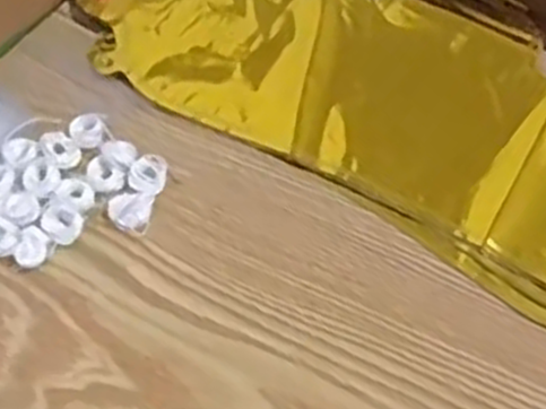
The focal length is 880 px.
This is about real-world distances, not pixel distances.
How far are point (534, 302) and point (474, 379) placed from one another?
0.173ft

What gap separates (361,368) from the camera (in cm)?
42.1

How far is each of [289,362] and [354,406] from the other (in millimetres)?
39

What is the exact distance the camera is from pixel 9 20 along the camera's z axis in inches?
21.13

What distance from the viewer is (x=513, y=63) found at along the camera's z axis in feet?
1.727

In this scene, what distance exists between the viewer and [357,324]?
1.429ft

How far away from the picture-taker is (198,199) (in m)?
0.486

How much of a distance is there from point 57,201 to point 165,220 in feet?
0.187

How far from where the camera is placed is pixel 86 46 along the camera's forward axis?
549 mm

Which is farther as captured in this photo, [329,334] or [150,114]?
[150,114]

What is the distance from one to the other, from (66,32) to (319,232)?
20.9cm

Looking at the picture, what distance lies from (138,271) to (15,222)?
7.0 cm

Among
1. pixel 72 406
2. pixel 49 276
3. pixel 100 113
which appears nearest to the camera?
pixel 72 406

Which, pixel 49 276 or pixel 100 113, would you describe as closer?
pixel 49 276

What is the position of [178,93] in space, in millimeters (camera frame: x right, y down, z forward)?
(-53, -63, 519)

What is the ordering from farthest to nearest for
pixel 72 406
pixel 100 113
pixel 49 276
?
1. pixel 100 113
2. pixel 49 276
3. pixel 72 406

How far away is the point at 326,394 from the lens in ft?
1.361

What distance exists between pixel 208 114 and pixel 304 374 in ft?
0.554

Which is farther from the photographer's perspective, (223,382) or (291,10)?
(291,10)

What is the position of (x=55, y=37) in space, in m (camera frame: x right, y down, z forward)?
(-0.129, -0.099, 0.554)

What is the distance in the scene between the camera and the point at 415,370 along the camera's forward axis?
0.419 meters

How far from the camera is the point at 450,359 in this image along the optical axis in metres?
0.420

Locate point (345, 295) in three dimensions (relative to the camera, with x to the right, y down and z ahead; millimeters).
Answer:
(37, 46, 445)
